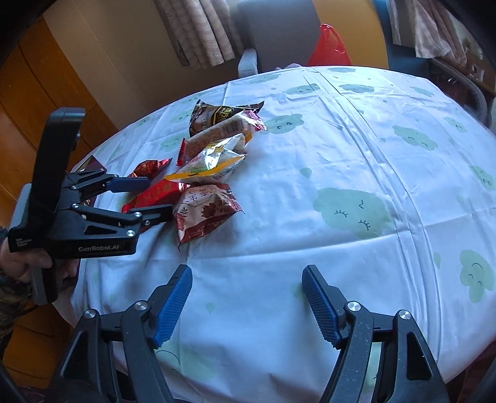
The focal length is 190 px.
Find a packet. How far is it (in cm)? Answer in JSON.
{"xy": [205, 206], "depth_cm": 15.4}
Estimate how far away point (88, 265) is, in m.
0.188
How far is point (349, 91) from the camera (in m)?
0.234
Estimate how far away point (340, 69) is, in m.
0.296
